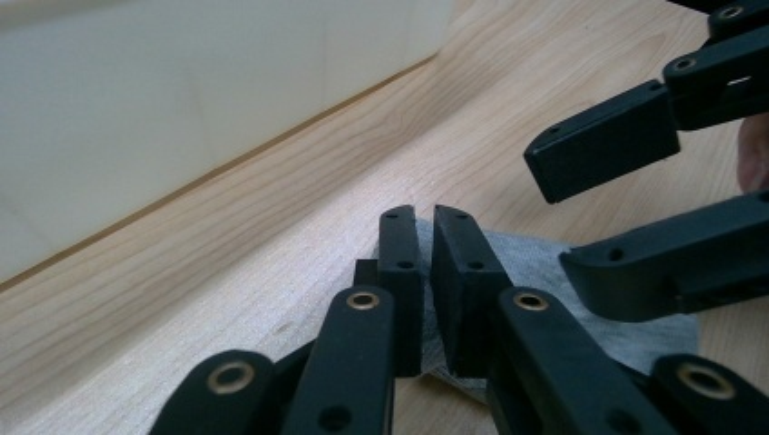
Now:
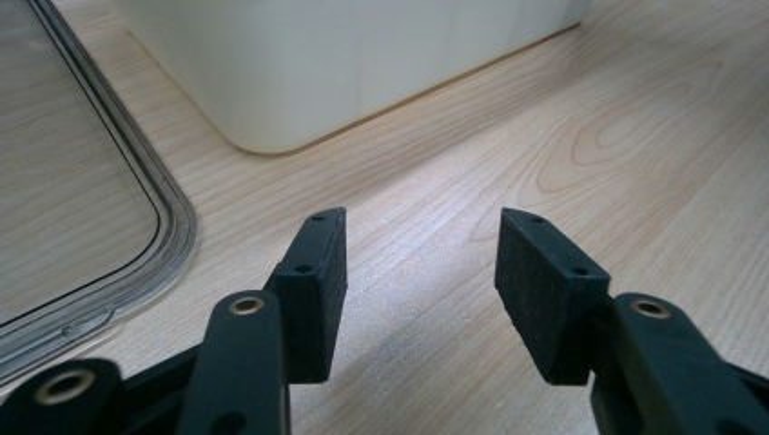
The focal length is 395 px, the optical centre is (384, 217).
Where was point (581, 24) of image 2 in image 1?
[438, 55]
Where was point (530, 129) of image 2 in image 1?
[339, 232]
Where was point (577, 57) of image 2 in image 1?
[427, 103]
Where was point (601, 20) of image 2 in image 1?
[464, 48]
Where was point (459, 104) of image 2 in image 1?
[245, 197]
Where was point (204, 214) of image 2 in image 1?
out of view
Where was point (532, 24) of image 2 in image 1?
[356, 70]
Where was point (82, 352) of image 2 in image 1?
out of view
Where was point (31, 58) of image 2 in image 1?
out of view
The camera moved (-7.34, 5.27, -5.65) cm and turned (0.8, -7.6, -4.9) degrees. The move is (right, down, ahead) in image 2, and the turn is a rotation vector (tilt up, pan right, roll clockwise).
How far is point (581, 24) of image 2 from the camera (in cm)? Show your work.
In image 1: (438, 55)
Lens distortion: small
Without the rotation = (438, 55) rotated by (-0.8, 7.6, 4.9) degrees = (506, 64)
Shift in x = 506 − 581 = -75 px
Pixels from centre = 506 − 384 = 122 px
Depth = (focal length × move right − pixels from centre × move ahead) / shift = (395 × (-7.34) − 122 × (-5.65)) / (-75) = (-2899.3 − (-689.3)) / (-75) = -2210 / (-75) = 29.5 cm
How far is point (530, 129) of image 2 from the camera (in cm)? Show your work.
In image 1: (339, 232)
Lens distortion: small
Without the rotation = (339, 232) rotated by (-0.8, 7.6, 4.9) degrees = (390, 236)
Shift in x = 390 − 530 = -140 px
Pixels from centre = 390 − 384 = 6 px
Depth = (focal length × move right − pixels from centre × move ahead) / shift = (395 × (-7.34) − 6 × (-5.65)) / (-140) = (-2899.3 − (-33.9)) / (-140) = -2865.4 / (-140) = 20.5 cm
